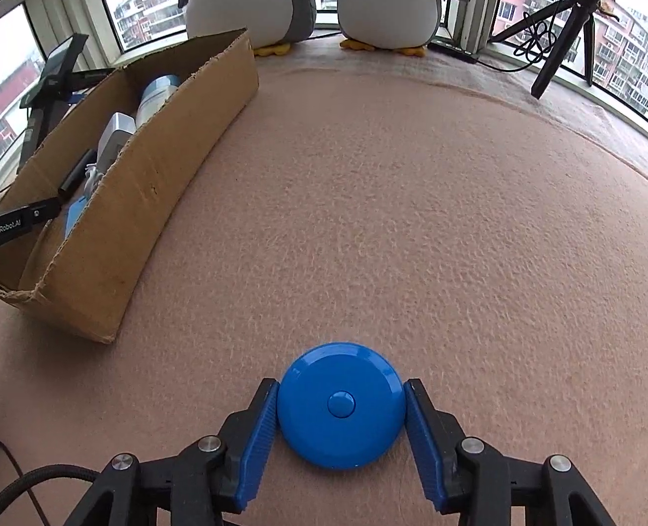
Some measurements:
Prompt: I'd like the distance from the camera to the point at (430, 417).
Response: 8.3 cm.

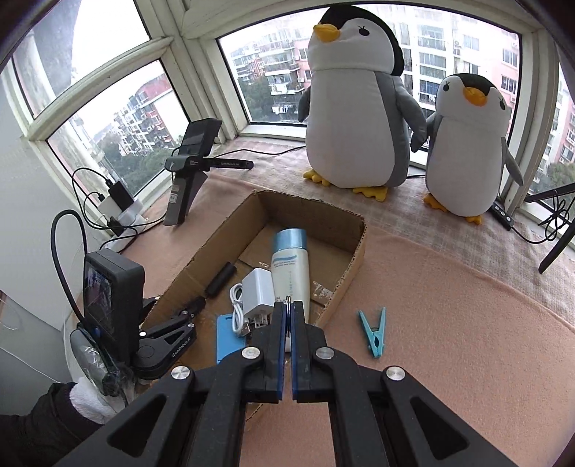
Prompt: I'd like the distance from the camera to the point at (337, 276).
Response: 26.4 cm.

